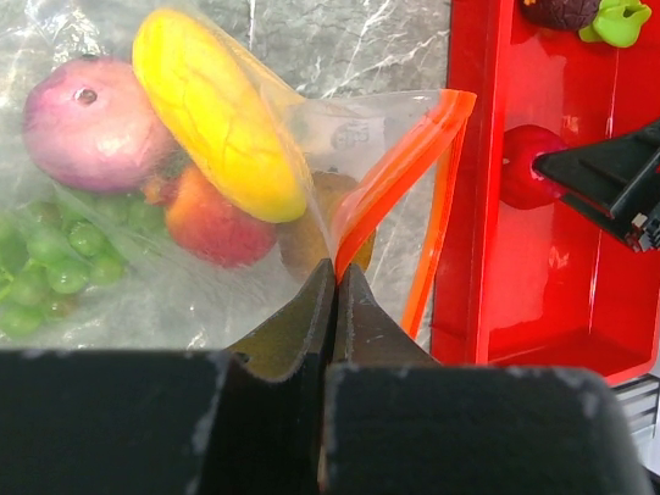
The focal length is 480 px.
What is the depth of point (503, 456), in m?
0.029
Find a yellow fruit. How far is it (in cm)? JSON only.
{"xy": [201, 93], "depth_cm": 22.8}
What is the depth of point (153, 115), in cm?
24.6
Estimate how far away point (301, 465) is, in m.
0.063
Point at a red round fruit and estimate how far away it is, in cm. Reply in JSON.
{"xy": [527, 190], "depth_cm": 41.8}
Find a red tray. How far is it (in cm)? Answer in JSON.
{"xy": [538, 288], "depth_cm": 52.7}
